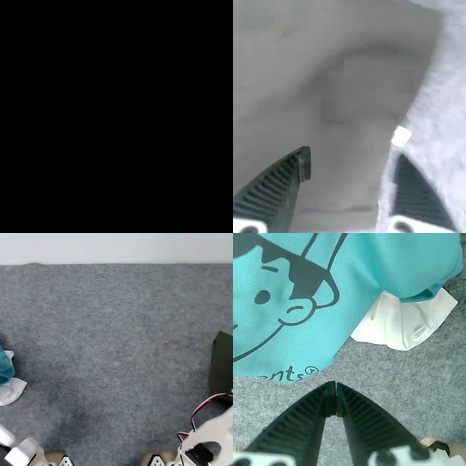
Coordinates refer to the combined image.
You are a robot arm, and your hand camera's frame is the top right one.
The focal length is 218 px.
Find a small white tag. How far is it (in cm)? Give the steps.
Position in the image: (401, 136)
Edges: (395, 146), (405, 128)
Span in the image = √((405 - 395)² + (146 - 128)²) = 21 px
Real span ≈ 1.6 cm
Depth = focal length × real span / span in the image = 218 × 1.6 / 21 = 16.6 cm
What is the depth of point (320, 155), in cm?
17.7
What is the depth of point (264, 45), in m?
0.15
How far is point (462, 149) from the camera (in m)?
0.19
